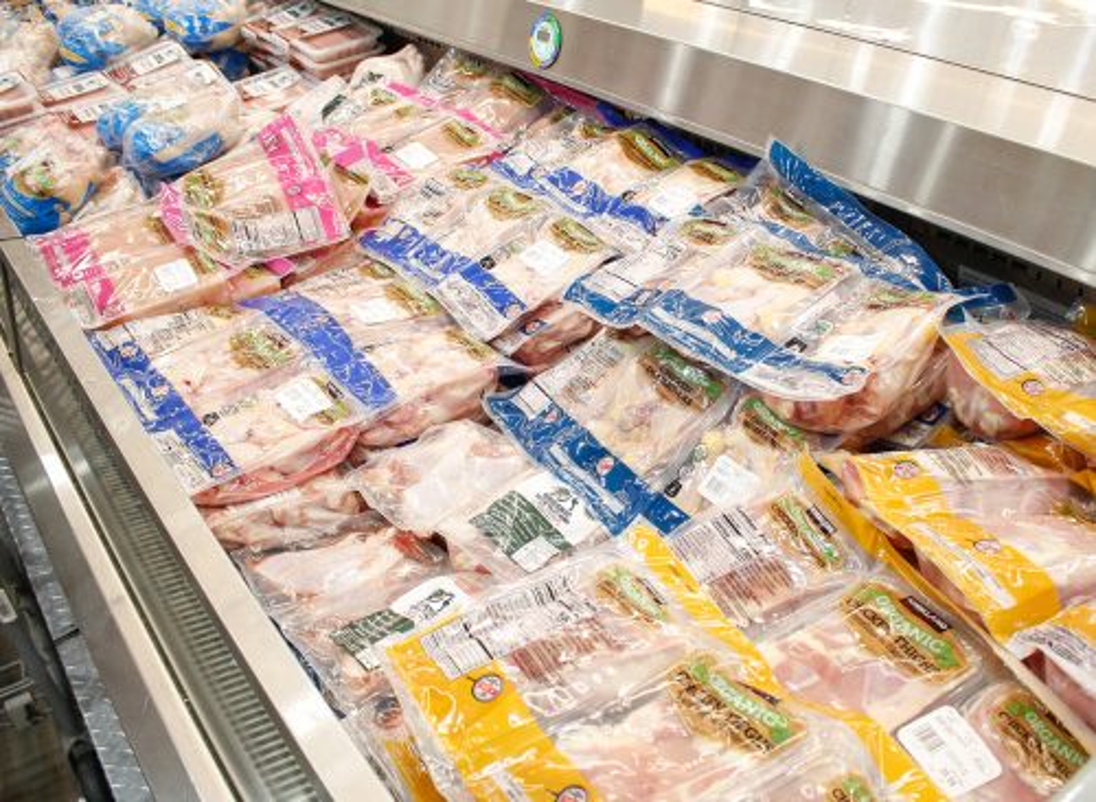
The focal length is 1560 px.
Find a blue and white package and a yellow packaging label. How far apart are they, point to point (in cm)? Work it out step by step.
Blue and white package: at (617, 424), depth ≈ 172.9 cm
Yellow packaging label: at (959, 540), depth ≈ 140.2 cm
Offset across the image ≈ 30.9 cm
Depth offset = 172.9 - 140.2 = 32.7 cm
Distance = √(offset across the image² + depth offset²) = √(30.9² + 32.7²) = 45.0 cm
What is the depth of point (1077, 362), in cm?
154.2
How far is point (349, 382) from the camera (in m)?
1.80
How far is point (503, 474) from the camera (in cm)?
170.1
